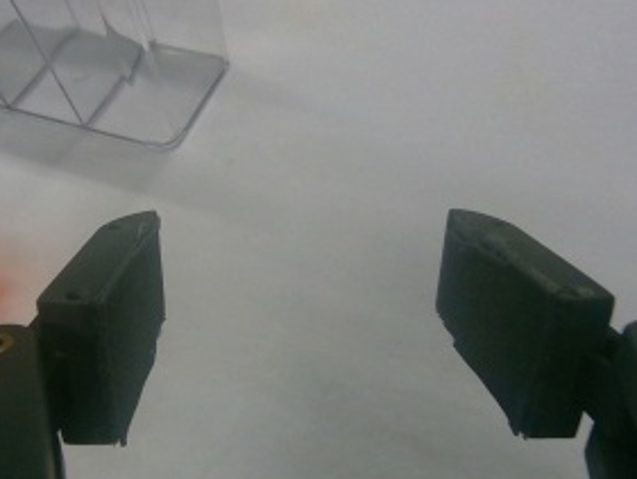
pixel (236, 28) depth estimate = 23.8 centimeters.
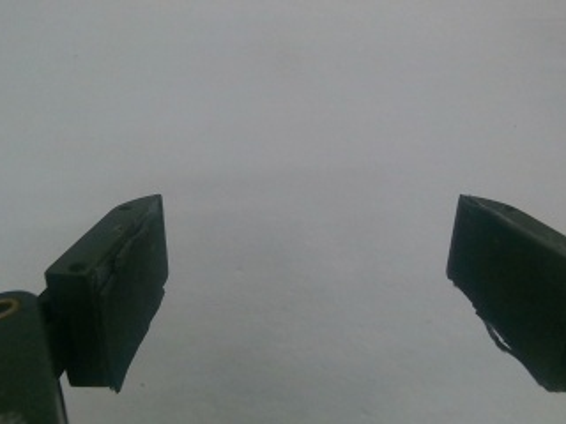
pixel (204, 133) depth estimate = 19.2 centimeters.
